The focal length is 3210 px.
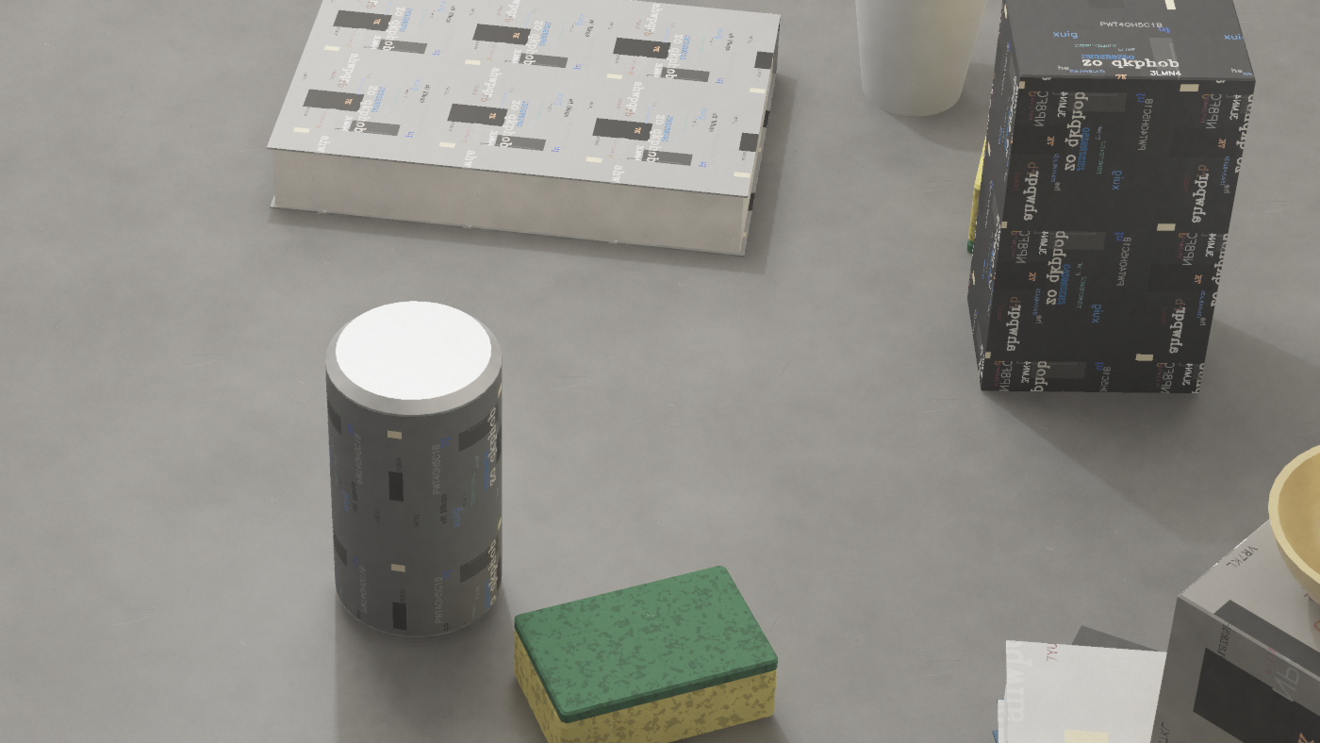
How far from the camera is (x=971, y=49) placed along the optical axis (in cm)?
152.7

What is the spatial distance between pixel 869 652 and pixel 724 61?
0.363 metres

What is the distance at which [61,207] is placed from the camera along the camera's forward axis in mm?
1461

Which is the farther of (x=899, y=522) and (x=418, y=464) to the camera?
(x=899, y=522)

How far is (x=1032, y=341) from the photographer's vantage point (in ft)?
4.474

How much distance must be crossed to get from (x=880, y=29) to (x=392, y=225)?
0.817 ft

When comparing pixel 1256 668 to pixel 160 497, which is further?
pixel 160 497

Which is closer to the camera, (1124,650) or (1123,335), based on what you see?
(1124,650)

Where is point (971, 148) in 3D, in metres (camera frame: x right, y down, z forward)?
(0.148, -0.106, 1.519)

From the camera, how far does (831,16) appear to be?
5.259ft

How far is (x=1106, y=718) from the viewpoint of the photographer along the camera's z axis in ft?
3.732

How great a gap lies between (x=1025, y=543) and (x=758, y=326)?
173mm

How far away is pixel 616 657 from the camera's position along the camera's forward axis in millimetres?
1205

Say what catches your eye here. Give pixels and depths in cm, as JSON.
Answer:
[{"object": "book", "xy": [533, 119], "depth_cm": 146.7}, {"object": "can", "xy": [416, 468], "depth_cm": 119.3}]

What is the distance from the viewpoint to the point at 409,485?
1.198 meters

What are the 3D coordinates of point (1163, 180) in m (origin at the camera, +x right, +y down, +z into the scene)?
(0.206, -0.078, 1.310)

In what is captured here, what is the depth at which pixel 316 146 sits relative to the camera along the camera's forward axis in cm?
144.5

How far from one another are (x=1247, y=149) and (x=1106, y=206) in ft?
0.762
